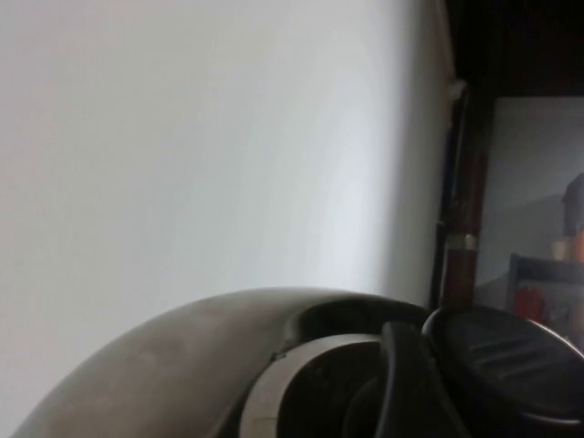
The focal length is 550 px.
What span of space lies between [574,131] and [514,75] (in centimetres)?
29.1

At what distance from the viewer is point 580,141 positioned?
6.348 feet

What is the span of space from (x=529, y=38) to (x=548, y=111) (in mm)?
276

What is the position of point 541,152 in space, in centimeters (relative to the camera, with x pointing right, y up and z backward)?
(88.8, 27.7, -196.6)

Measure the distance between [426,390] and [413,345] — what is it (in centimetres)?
1.5

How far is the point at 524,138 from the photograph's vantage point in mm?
1987

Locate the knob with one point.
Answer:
(511, 366)

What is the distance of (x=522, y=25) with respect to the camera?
2.02 m

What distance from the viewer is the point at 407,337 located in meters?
0.10

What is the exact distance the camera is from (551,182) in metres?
1.94

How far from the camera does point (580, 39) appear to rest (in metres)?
1.96

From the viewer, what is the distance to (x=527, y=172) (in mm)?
1969

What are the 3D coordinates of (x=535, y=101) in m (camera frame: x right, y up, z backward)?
(0.877, 0.463, -1.993)

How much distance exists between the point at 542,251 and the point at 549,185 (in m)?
0.23

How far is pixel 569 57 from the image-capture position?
196.3cm
